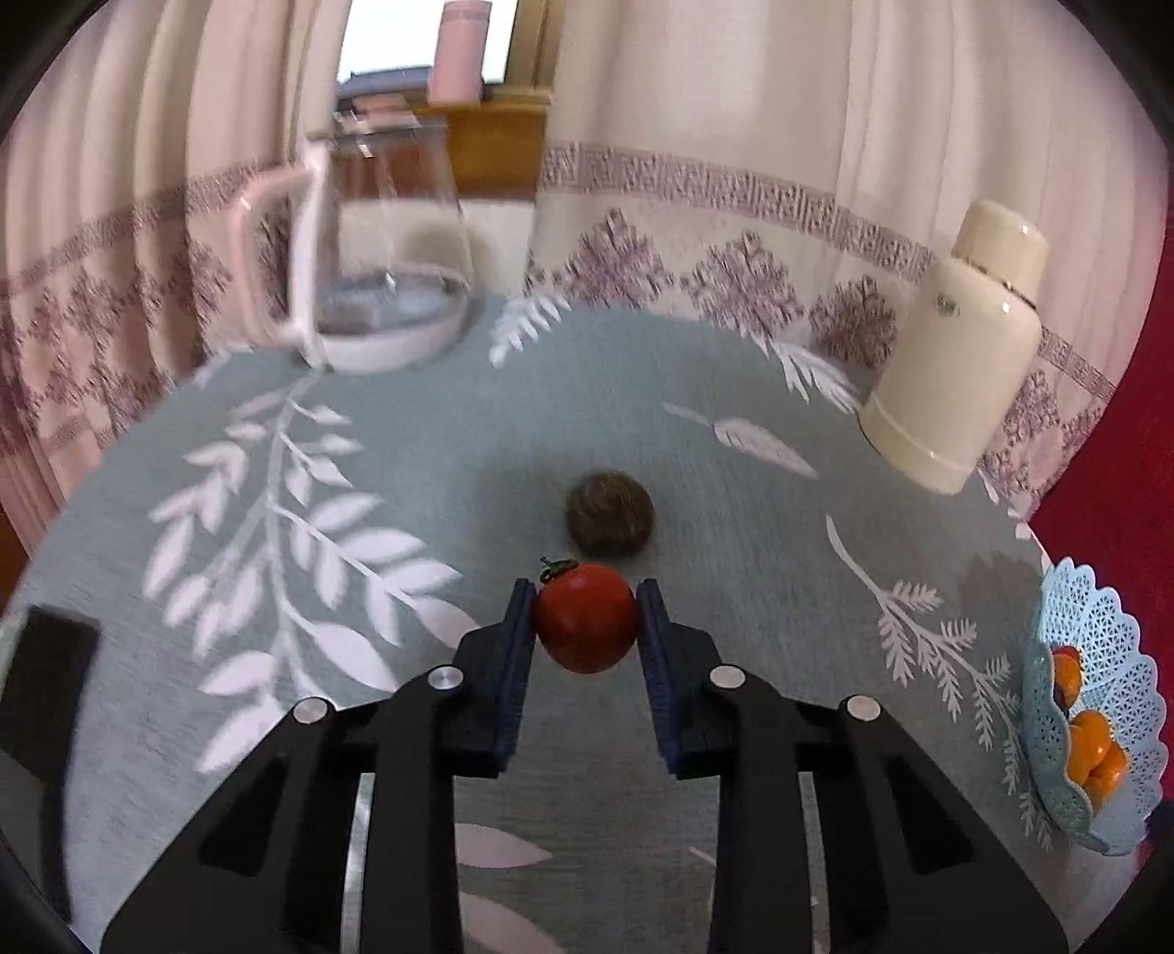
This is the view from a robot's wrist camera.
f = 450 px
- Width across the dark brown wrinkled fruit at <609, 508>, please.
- approximately 4.1 cm
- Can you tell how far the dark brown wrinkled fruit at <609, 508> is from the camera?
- approximately 19.9 cm
